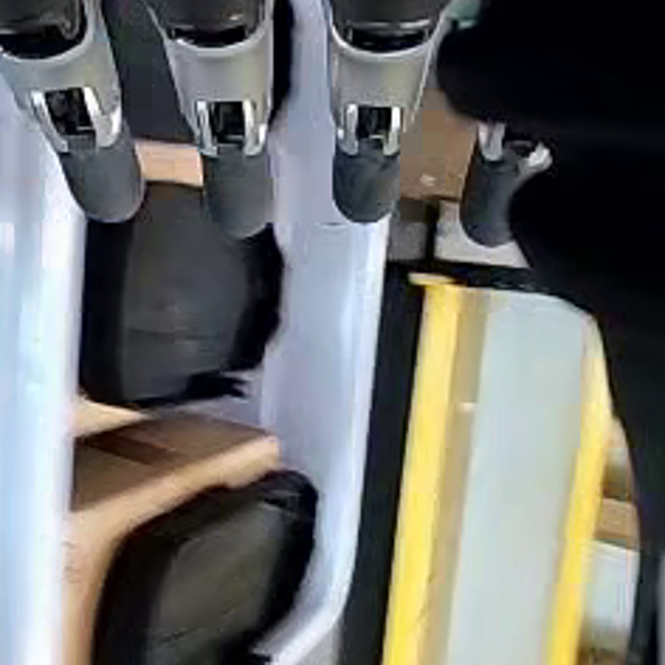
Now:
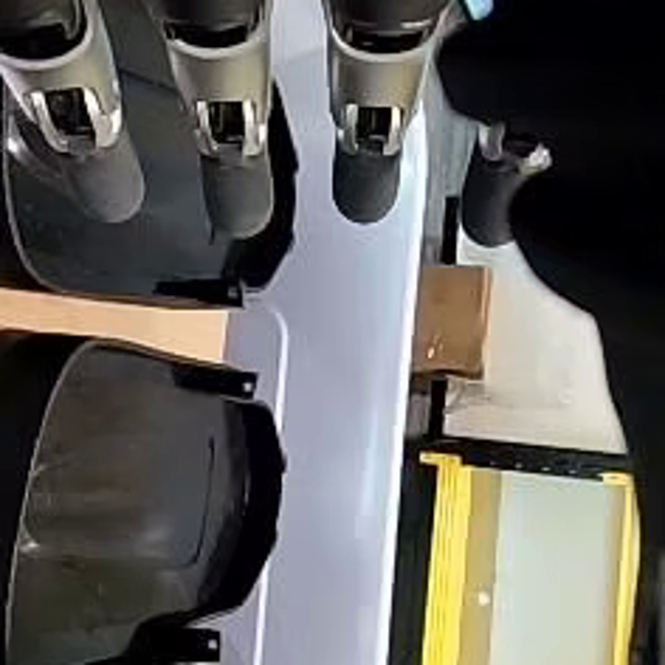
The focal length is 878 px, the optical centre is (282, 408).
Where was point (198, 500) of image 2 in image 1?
[223, 294]
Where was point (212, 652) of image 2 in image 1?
[235, 405]
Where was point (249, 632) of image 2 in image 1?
[261, 401]
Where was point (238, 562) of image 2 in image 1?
[252, 337]
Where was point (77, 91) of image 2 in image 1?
on the gripper
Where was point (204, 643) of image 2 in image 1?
[229, 399]
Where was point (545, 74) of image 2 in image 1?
on the gripper
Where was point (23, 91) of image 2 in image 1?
on the gripper
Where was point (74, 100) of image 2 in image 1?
on the gripper
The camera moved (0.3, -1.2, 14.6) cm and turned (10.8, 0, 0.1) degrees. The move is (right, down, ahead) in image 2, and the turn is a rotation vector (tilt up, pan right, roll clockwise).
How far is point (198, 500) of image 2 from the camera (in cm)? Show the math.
Same point in image 1: (223, 294)
Lens distortion: small
Without the rotation = (223, 294) rotated by (-10.8, 0, -0.1) degrees = (223, 460)
Parallax in y = 460 - 500 = -40 px
Pixels from centre = 460 - 408 = 52 px
Depth = (focal length * move down - pixels from centre * move ahead) / parallax = (878 * (-1.2) - 52 * 14.6) / (-40) = (-1053.6 - 759.2) / (-40) = -1812.8 / (-40) = 45.3 cm
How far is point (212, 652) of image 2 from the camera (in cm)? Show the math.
Same point in image 1: (235, 405)
Lens distortion: small
Without the rotation = (235, 405) rotated by (-10.8, 0, -0.1) degrees = (234, 572)
Parallax in y = 572 - 652 = -80 px
Pixels from centre = 572 - 408 = 164 px
Depth = (focal length * move down - pixels from centre * move ahead) / parallax = (878 * (-1.2) - 164 * 14.6) / (-80) = (-1053.6 - 2394.4) / (-80) = -3448 / (-80) = 43.1 cm
